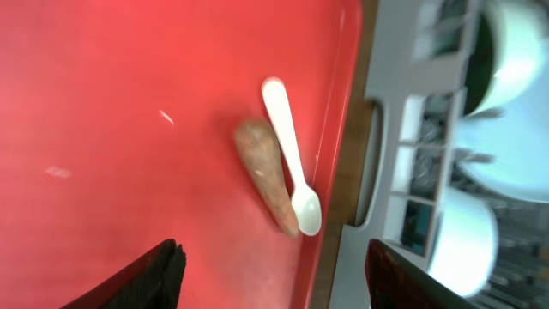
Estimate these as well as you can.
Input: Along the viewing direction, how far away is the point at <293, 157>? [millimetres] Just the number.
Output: 268
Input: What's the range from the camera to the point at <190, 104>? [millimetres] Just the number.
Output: 221
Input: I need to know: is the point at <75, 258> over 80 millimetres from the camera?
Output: yes
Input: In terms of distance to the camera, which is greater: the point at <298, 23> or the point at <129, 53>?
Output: point at <298, 23>
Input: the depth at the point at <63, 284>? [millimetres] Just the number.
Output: 191
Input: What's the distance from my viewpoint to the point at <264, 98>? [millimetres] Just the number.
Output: 248
